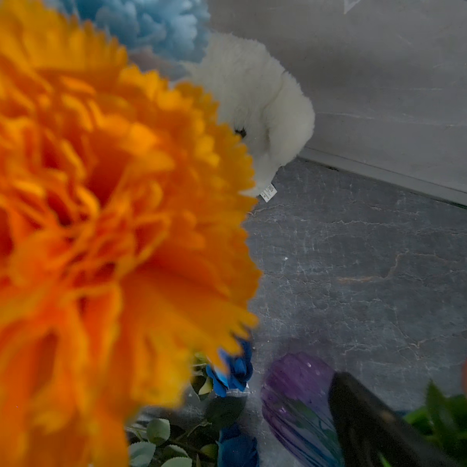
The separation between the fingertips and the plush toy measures 20.8 centimetres.
